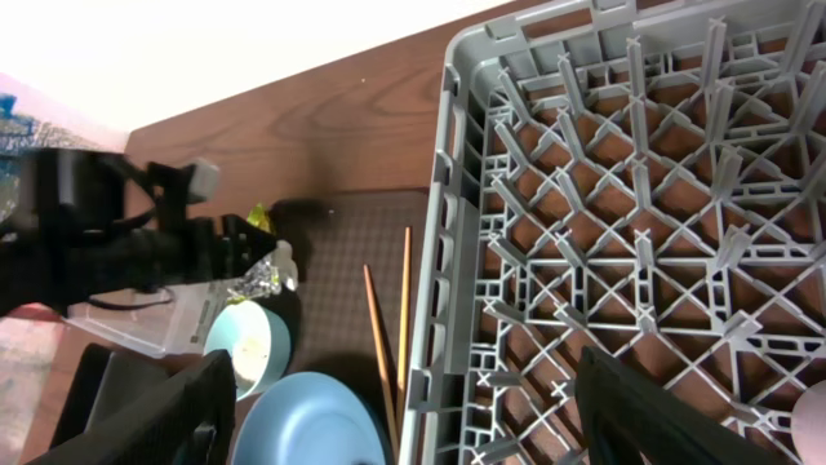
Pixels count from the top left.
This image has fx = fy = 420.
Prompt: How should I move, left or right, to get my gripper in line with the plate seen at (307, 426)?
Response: Left.

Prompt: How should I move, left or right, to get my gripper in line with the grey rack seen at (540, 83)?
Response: Right.

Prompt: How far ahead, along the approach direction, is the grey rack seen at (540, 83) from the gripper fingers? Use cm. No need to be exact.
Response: 40 cm.

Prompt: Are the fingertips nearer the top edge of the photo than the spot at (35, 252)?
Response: No.

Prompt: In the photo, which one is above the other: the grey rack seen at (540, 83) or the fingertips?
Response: The grey rack seen at (540, 83).

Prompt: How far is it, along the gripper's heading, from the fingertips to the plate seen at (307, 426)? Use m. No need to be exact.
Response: 0.26 m.

